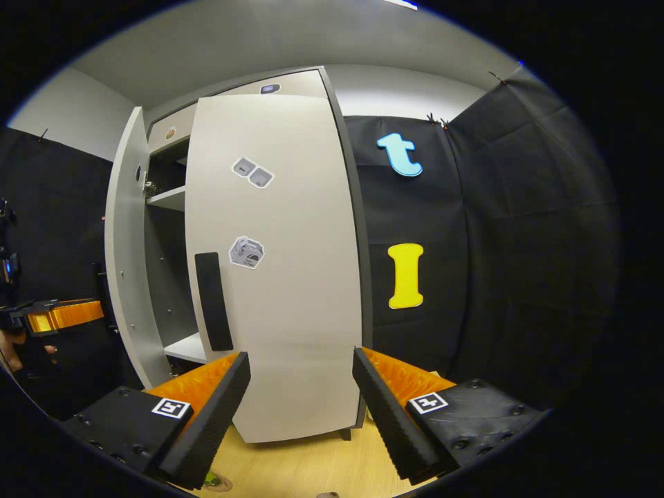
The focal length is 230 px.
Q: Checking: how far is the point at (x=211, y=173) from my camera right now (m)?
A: About 0.307 m.
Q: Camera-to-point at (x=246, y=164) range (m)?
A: About 0.320 m.
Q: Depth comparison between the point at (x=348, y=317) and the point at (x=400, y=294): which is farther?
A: The point at (x=400, y=294).
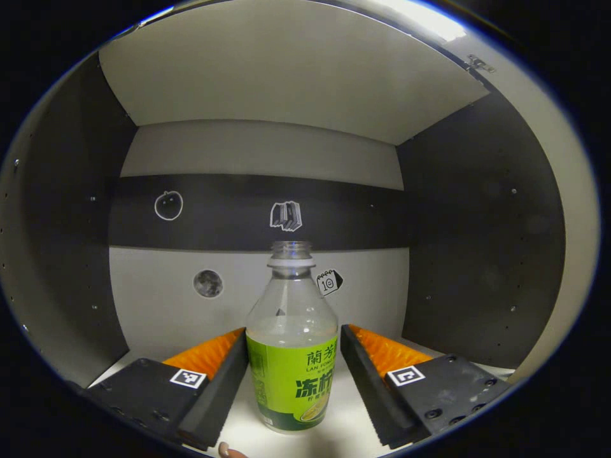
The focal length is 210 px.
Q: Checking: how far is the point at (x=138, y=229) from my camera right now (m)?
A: About 0.212 m.
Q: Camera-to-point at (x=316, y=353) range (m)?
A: About 0.099 m.
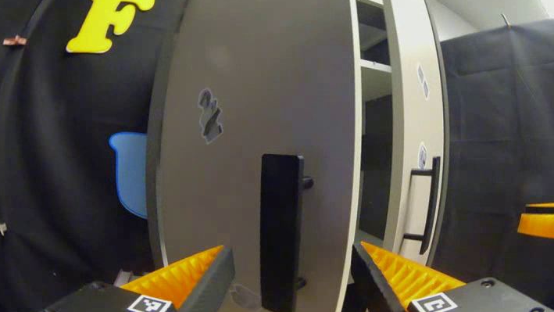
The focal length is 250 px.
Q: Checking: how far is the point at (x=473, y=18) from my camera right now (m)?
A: About 1.595 m.
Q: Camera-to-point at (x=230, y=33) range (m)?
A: About 0.239 m.
